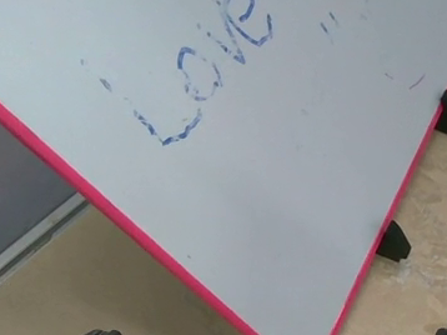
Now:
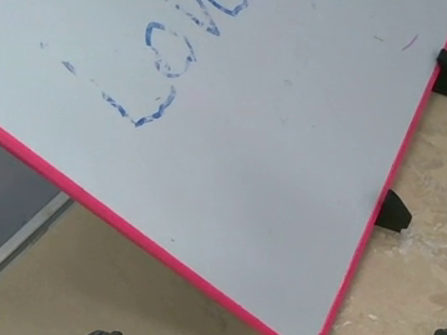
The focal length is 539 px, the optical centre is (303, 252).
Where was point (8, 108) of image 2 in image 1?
[47, 119]
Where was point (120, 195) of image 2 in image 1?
[144, 210]
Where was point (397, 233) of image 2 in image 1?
[396, 262]
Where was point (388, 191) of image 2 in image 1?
[391, 222]
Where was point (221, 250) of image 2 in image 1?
[233, 269]
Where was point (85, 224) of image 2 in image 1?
[89, 235]
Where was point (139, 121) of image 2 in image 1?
[166, 140]
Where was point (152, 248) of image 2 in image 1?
[170, 263]
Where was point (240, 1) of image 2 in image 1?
[265, 33]
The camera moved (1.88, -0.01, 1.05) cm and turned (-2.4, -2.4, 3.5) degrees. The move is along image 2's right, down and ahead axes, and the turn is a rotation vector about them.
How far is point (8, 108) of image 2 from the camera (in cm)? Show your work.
Same point in image 1: (47, 119)
Lens distortion: small
With the camera's turn undone = (47, 119) rotated by (2.4, 2.4, -3.5) degrees = (63, 113)
Parallax in x = 63 - 8 = 55 px
Pixels from centre = 63 - 303 = -240 px
Depth = (focal length · move right - pixels from centre · move ahead) / parallax = (539 · 1.88 - (-240) · 1.05) / 55 = (1013.32 - (-252)) / 55 = 1265.32 / 55 = 23.0 cm
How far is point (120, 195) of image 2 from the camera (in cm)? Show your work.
Same point in image 1: (144, 210)
Lens distortion: small
With the camera's turn undone = (144, 210) rotated by (2.4, 2.4, -3.5) degrees = (165, 197)
Parallax in x = 165 - 120 = 45 px
Pixels from centre = 165 - 303 = -138 px
Depth = (focal length · move right - pixels from centre · move ahead) / parallax = (539 · 1.88 - (-138) · 1.05) / 45 = (1013.32 - (-144.9)) / 45 = 1158.22 / 45 = 25.7 cm
